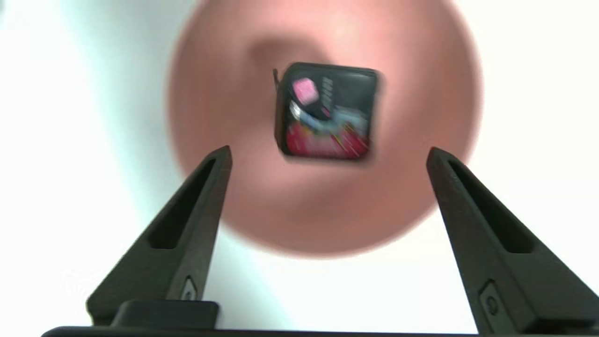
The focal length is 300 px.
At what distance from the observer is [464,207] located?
3.63 inches

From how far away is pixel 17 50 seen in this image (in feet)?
0.704

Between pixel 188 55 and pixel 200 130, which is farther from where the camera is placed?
pixel 200 130

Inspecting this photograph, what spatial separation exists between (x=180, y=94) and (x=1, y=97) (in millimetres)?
173

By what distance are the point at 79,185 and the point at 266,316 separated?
7.14 inches

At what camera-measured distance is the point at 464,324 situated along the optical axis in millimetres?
257

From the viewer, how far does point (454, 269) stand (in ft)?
0.813

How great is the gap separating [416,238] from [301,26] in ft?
0.591

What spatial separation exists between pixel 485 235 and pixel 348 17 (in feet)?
0.527

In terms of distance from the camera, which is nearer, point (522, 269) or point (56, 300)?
point (522, 269)

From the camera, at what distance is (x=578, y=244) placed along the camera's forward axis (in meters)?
0.245

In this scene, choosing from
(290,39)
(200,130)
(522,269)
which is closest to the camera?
(522,269)

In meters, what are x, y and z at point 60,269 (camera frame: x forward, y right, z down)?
(0.245, -0.197, 0.081)

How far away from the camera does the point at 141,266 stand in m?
0.069

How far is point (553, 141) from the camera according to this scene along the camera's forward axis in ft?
0.753

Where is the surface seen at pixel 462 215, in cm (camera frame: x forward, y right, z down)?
(9.3, 5.0, 1.4)

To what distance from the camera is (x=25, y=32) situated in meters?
0.212
